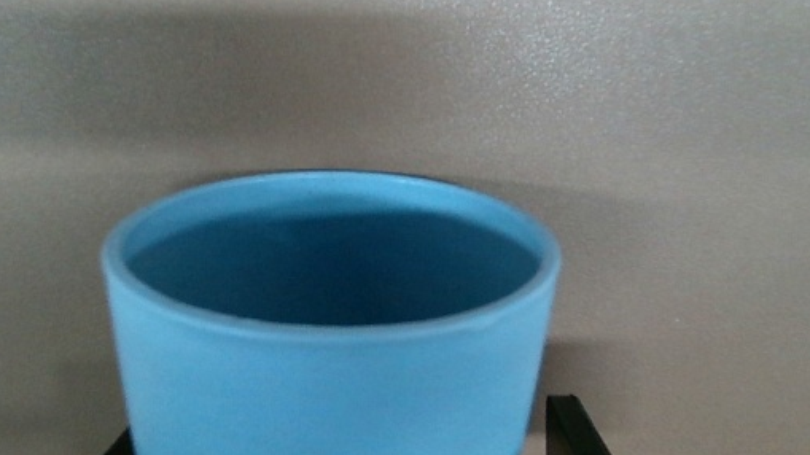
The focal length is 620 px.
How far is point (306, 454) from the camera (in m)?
0.09
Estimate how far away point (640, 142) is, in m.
0.14
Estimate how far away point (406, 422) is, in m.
0.09
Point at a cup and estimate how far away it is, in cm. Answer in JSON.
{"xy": [331, 379], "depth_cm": 8.8}
